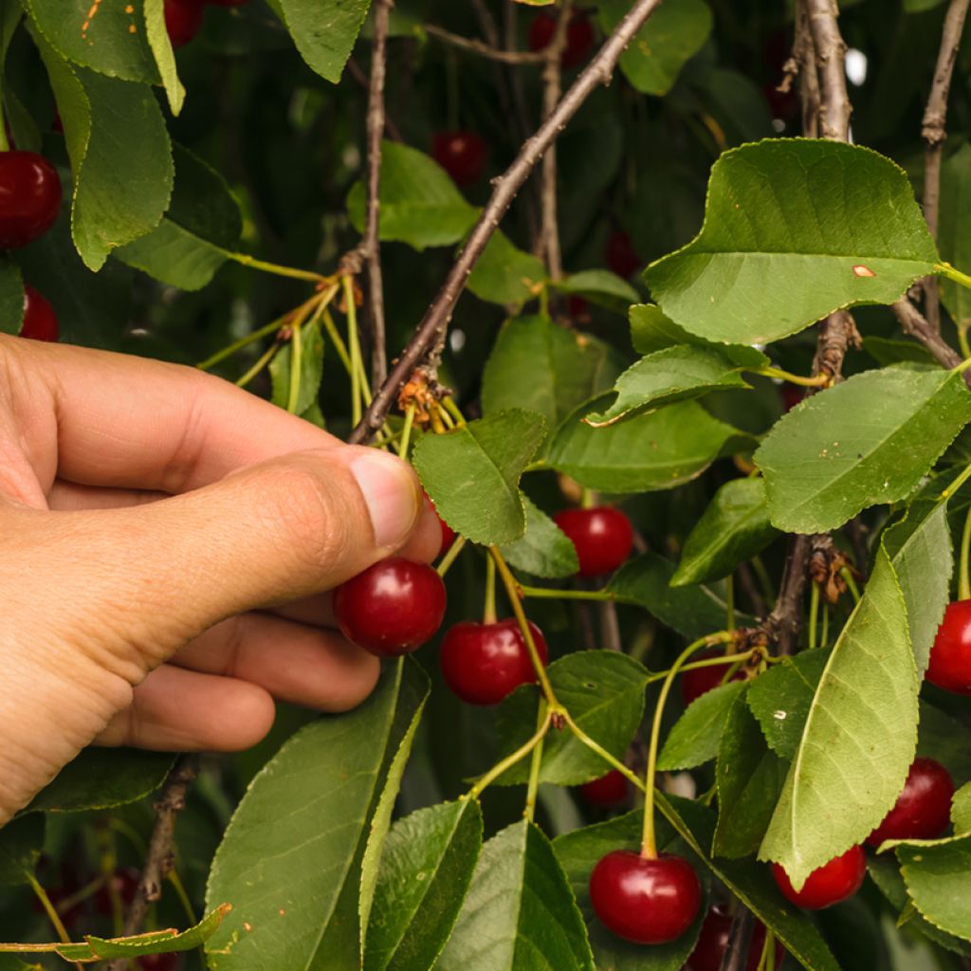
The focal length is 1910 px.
Which has the lower depth value, the green leaf near (850, 736) or the cherry stem near (656, 734)?
Answer: green leaf
How wide is the red cherry near (645, 895) where the fingers would close on it (cm)? Number only.
Answer: 2.0
Please, the length of the cherry stem near (656, 734) (cm)? Number only.
Answer: 4.2
Need depth of the red cherry near (645, 895) from the camera. Use cm. Number only.
Answer: 34.1
